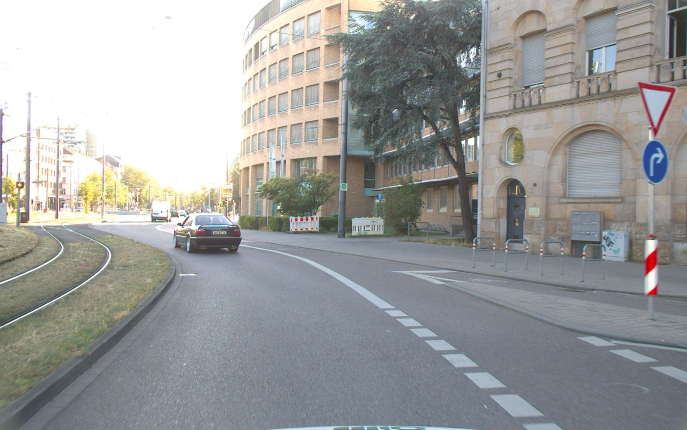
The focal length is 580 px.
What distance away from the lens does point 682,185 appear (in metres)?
18.2

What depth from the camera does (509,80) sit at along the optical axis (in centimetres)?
2384

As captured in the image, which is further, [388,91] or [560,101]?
[388,91]

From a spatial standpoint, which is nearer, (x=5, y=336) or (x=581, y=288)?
(x=5, y=336)

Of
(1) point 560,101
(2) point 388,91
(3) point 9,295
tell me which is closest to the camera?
(3) point 9,295

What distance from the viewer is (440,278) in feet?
43.0

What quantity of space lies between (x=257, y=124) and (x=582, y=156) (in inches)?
2052

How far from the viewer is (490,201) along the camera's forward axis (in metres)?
24.6

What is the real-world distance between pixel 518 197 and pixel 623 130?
5.43m

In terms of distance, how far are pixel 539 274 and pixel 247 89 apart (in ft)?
209

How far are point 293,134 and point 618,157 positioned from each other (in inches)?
1758

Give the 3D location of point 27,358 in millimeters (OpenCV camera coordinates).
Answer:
(-3050, 1328, 5479)

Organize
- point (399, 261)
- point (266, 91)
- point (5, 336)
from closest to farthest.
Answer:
point (5, 336) → point (399, 261) → point (266, 91)

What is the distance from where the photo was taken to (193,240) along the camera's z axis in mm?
21266

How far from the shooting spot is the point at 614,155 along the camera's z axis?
20249 mm

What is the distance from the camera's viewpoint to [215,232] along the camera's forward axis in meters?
20.5

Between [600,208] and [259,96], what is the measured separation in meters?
53.7

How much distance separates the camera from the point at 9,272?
12.8 m

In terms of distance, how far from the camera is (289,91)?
62194mm

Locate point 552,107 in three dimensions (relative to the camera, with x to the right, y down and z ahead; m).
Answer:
(7.75, -3.76, 22.00)

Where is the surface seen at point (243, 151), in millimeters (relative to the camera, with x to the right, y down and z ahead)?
(-14000, -7565, 76339)

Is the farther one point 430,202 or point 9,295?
point 430,202

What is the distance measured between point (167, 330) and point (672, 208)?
54.8ft
